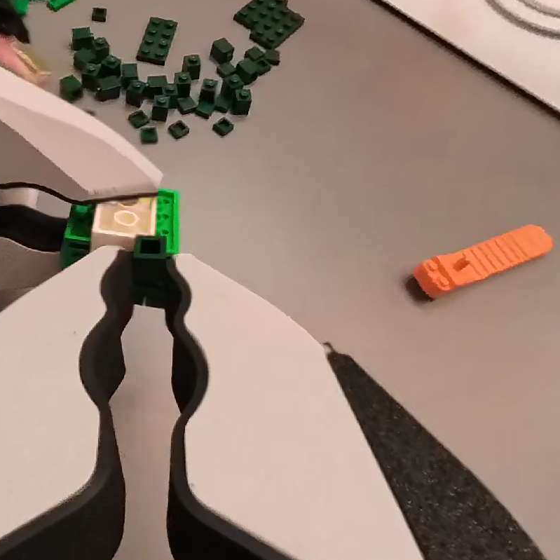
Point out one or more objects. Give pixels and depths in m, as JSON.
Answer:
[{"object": "small dark green brick", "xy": [148, 252], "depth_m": 0.143}, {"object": "orange brick separator", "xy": [483, 261], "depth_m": 0.283}]

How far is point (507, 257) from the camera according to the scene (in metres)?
0.288

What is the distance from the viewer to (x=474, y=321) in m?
0.274

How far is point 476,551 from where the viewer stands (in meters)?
0.071

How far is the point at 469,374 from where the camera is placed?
0.261m

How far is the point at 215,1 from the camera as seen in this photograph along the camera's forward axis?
33.8cm

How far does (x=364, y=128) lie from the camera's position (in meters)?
0.315
